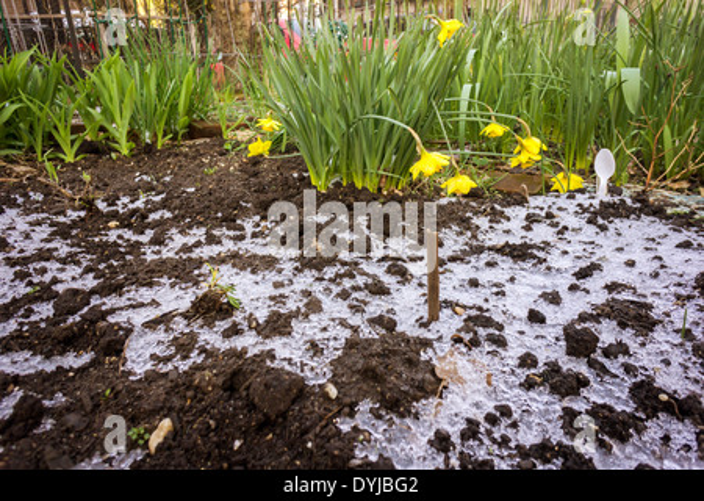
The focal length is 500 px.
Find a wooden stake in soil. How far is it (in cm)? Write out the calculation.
Position in the image: (432, 276)
Opposite edges: (432, 232), (432, 321)
Apparent span = 321 - 232 = 89 px
Actual span ~ 10.7 cm
Distance = focal length * actual span / apparent span = 500 * 10.7 / 89 = 60.1 cm
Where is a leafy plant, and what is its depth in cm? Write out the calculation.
Position in the image: (114, 102)
Opposite edges: (110, 58), (122, 154)
Apparent span = sqrt((122 - 110)**2 + (154 - 58)**2) = 97 px
Actual span ~ 22.7 cm
Distance = focal length * actual span / apparent span = 500 * 22.7 / 97 = 117.0 cm
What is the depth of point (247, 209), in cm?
93.8
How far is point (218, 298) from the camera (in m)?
0.652
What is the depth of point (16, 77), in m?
1.189
